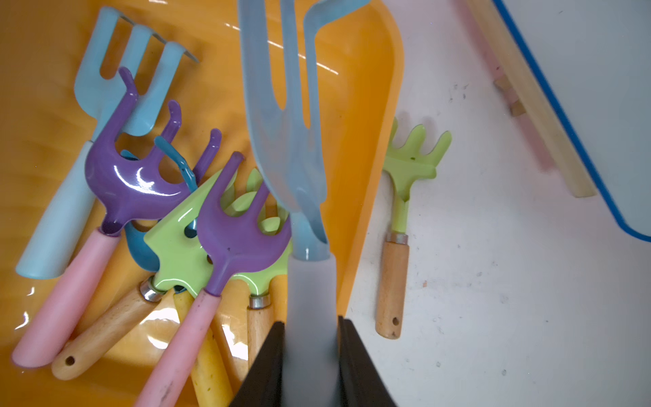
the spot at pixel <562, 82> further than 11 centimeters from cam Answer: Yes.
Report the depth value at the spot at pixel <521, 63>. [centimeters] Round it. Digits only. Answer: 21
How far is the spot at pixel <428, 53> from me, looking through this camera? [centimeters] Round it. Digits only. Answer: 24
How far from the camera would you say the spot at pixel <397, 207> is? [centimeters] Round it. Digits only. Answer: 22
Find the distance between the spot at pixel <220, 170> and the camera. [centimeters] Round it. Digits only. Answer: 19
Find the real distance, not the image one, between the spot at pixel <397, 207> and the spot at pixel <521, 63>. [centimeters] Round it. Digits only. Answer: 17
